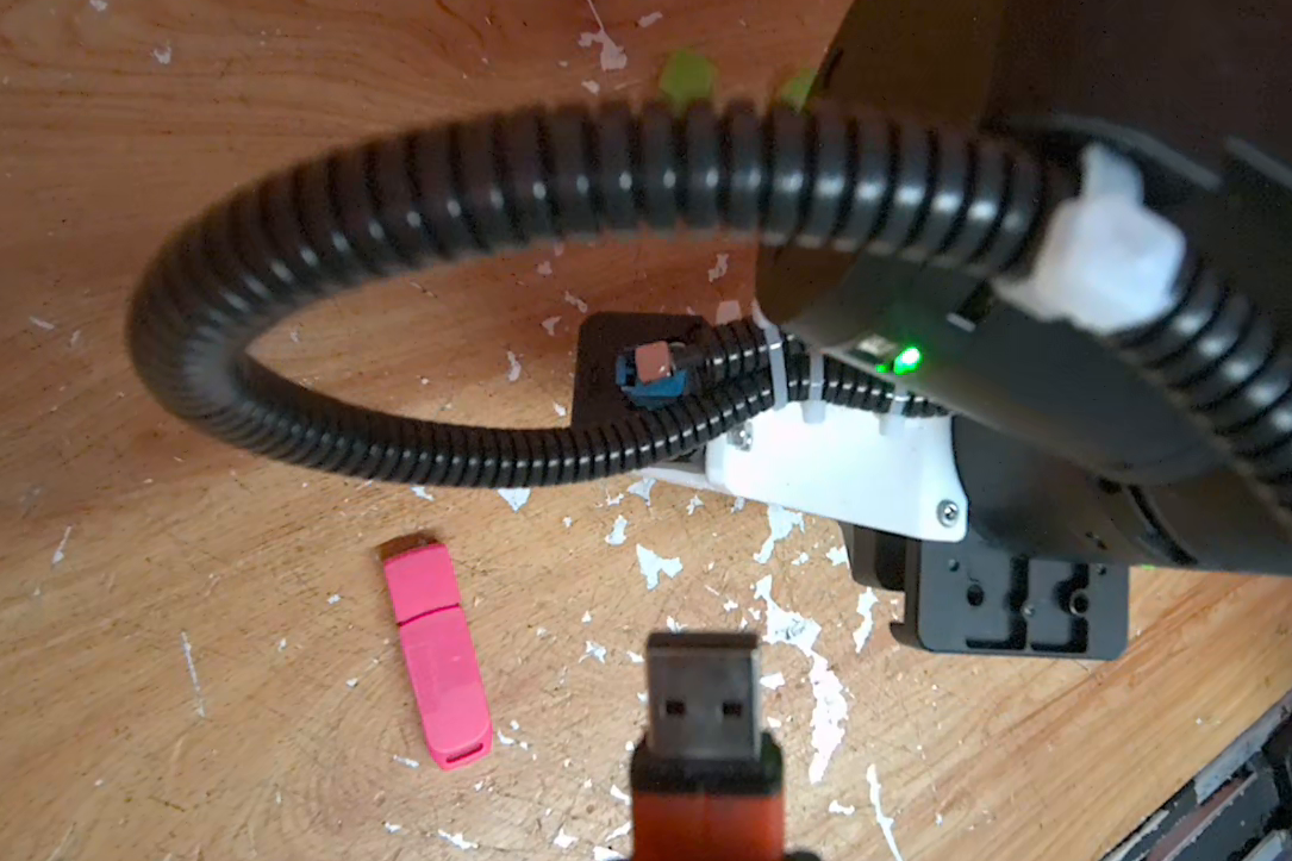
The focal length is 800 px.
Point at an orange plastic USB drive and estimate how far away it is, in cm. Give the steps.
Pixel: (703, 841)
Endpoints: (632, 856), (782, 856)
Apparent span = 782 − 632 = 150 px
True span ≈ 1.6 cm
Distance = focal length × true span ÷ apparent span = 800 × 1.6 ÷ 150 = 8.5 cm
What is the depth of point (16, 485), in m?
0.198
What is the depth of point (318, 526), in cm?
22.5
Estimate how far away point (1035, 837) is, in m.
0.326
